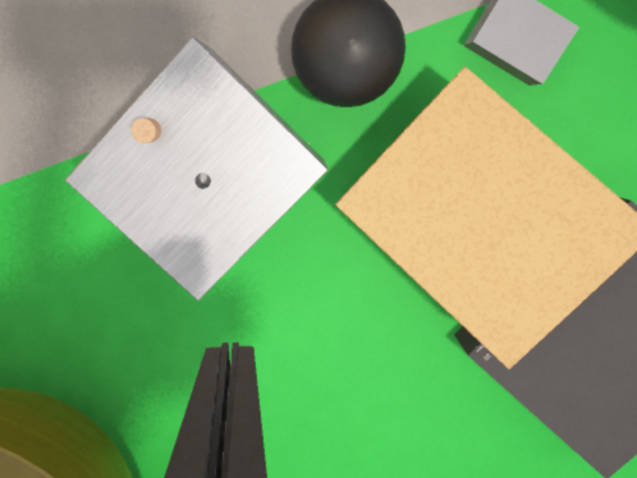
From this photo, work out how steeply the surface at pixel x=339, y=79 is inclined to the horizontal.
Roughly 37 deg

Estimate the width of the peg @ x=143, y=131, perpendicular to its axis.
Roughly 0.008 m

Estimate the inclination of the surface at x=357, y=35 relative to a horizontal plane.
Roughly 8 deg

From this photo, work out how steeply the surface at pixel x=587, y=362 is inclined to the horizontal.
Roughly 0 deg

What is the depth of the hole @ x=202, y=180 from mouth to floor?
Roughly 0.010 m

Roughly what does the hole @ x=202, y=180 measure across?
Roughly 0.006 m

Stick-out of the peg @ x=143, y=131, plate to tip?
Roughly 0.008 m

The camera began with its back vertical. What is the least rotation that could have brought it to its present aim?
Roughly 77 deg

